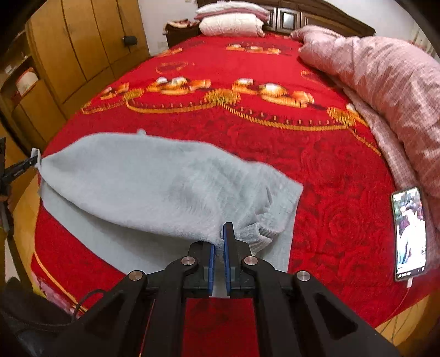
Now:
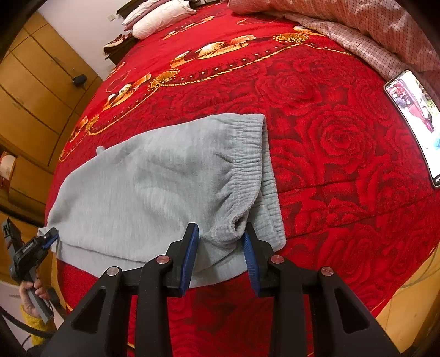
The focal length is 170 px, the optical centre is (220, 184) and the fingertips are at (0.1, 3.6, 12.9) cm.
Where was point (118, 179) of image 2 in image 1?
[159, 169]
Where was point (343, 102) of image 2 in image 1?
[357, 197]
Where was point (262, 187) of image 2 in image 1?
[281, 238]
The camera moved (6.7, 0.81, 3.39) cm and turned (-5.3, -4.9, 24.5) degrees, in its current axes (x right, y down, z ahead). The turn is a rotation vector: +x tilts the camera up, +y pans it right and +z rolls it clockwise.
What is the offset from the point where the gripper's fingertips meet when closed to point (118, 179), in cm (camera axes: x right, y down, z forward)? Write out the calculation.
Same point in image 1: (159, 169)
Lens distortion: too large to triangulate
Depth ≈ 19.0 cm
Right of the camera ≈ -13.2 cm
Down from the camera ≈ -0.7 cm
Offset = (right, down, depth) - fingertips = (-13.2, -0.7, 19.0) - (0.1, 3.6, 12.9) = (-13.3, -4.3, 6.1) cm
Between the fingers? no
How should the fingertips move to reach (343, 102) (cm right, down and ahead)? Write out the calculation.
Same point in image 1: (357, 197)
Lens distortion: too large to triangulate
Depth ≈ 14.3 cm
Right of the camera ≈ 14.7 cm
Down from the camera ≈ -9.8 cm
Offset = (right, down, depth) - fingertips = (14.7, -9.8, 14.3) - (0.1, 3.6, 12.9) = (14.6, -13.4, 1.4) cm
Between the fingers? no
